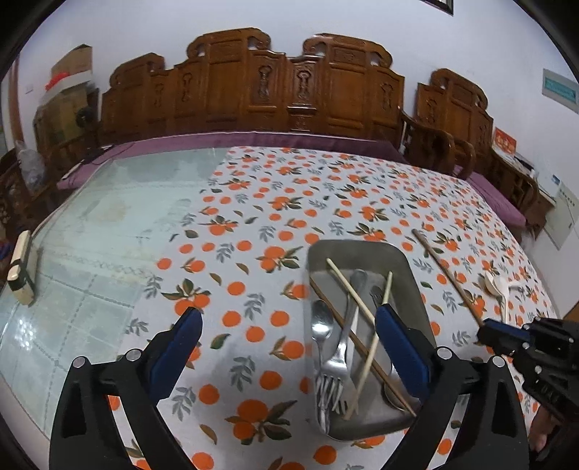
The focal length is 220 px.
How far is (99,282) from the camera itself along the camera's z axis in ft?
0.82

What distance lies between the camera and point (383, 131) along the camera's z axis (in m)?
1.09

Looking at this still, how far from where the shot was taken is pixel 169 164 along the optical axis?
53.4cm

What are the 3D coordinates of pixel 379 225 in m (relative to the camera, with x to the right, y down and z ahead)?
(0.160, -0.036, 0.370)

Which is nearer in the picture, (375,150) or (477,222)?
(477,222)

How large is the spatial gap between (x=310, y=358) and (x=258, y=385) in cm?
5.9

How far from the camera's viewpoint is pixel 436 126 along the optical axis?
103.0 centimetres

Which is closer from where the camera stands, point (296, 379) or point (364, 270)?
point (296, 379)

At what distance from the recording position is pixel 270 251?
31.2cm

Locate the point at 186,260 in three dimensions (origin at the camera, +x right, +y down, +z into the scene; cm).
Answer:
(-14.4, 2.0, 29.0)

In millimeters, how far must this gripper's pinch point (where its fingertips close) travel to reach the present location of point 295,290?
138

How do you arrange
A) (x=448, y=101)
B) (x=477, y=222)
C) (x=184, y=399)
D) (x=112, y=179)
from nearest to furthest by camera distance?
(x=184, y=399)
(x=477, y=222)
(x=112, y=179)
(x=448, y=101)

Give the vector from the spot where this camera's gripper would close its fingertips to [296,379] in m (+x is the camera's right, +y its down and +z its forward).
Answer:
(0.007, 0.096, 0.059)

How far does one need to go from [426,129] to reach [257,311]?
40.74 inches

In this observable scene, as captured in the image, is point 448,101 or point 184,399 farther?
point 448,101

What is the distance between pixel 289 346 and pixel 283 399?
0.192ft

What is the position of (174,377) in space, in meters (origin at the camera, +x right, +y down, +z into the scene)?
(-0.048, 0.056, 0.073)

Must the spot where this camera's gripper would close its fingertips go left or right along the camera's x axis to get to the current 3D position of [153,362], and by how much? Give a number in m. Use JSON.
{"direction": "left", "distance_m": 0.051}

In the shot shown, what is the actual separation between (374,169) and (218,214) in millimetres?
431

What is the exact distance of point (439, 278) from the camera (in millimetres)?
289

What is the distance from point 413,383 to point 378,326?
0.145 ft

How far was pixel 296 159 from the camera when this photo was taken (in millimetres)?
555

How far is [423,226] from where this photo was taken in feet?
1.25

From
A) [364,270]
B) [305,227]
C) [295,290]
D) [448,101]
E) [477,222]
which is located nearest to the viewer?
[295,290]

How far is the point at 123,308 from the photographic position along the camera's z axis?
0.747 ft

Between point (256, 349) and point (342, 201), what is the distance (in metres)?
0.31

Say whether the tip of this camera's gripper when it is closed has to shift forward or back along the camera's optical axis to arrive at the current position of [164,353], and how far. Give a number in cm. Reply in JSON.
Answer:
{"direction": "back", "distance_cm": 5.9}
